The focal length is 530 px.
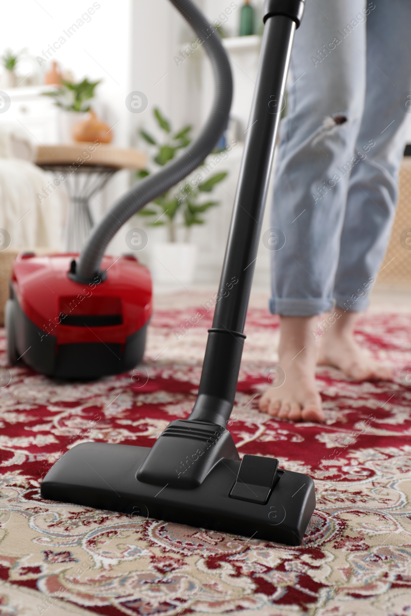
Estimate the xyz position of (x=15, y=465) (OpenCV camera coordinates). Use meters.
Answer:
(-0.21, 0.18, 0.59)

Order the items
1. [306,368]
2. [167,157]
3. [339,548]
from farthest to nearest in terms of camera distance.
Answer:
[167,157], [306,368], [339,548]

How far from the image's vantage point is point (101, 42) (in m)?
3.53

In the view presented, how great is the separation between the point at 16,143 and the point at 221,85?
1.56 m

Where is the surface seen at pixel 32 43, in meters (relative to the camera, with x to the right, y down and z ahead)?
(-1.26, -1.93, 3.89)

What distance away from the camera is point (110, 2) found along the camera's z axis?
11.3 feet

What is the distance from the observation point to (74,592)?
1.21 ft

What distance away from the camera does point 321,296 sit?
86 cm

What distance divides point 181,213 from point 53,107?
111 cm

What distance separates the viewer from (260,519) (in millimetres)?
432

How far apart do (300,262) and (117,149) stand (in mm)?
1937

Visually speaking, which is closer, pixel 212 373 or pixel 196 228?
pixel 212 373

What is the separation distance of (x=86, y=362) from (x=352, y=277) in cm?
57

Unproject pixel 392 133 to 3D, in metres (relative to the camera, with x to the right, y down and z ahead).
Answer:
(0.37, -0.35, 1.07)

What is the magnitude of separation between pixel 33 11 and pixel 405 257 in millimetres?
3159

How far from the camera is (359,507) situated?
52 centimetres

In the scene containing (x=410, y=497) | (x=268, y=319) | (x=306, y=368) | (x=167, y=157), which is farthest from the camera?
(x=167, y=157)

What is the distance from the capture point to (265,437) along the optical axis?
0.71 meters

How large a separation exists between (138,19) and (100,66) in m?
0.39

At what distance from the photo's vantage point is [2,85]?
3883 millimetres

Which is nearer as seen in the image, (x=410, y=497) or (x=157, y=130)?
(x=410, y=497)

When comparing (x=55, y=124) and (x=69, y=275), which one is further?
(x=55, y=124)

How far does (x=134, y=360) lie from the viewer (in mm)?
1012
